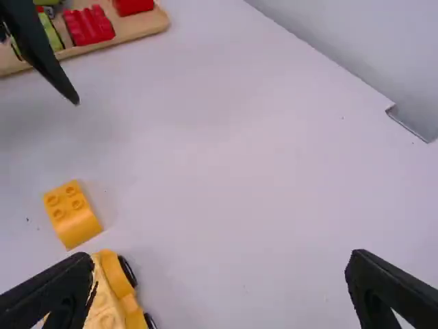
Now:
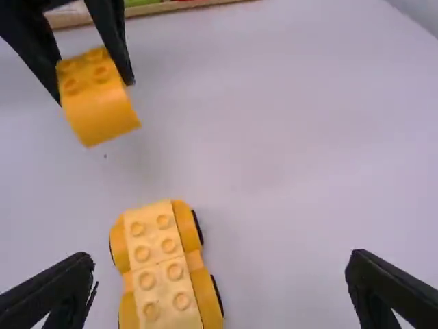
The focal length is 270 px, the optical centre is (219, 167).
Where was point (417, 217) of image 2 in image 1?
[317, 213]
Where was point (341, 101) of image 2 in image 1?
[246, 120]
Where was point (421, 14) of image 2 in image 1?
[302, 31]
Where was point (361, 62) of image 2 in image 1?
[259, 81]
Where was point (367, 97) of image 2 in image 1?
[268, 113]
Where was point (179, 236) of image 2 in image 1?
[108, 286]
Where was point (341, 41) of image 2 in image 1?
[241, 63]
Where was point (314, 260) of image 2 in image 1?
[239, 273]
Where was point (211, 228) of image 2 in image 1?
[144, 267]
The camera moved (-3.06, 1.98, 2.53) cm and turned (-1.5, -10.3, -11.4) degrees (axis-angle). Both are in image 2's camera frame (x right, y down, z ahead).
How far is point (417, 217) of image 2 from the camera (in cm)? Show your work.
In image 1: (317, 213)
Lens distortion: small
Without the rotation = (317, 213) rotated by (1.5, 10.3, 11.4) degrees = (364, 234)
Shift in x = 364 − 417 = -53 px
Pixels from centre = 364 − 219 = 145 px
Depth = (focal length × move right − pixels from centre × move ahead) / shift = (270 × (-3.06) − 145 × 2.53) / (-53) = (-826.2 − 366.85) / (-53) = -1193.05 / (-53) = 22.5 cm
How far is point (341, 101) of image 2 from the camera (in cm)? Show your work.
In image 1: (246, 120)
Lens distortion: small
Without the rotation = (246, 120) rotated by (1.5, 10.3, 11.4) degrees = (306, 122)
Shift in x = 306 − 341 = -35 px
Pixels from centre = 306 − 219 = 87 px
Depth = (focal length × move right − pixels from centre × move ahead) / shift = (270 × (-3.06) − 87 × 2.53) / (-35) = (-826.2 − 220.11) / (-35) = -1046.31 / (-35) = 29.9 cm
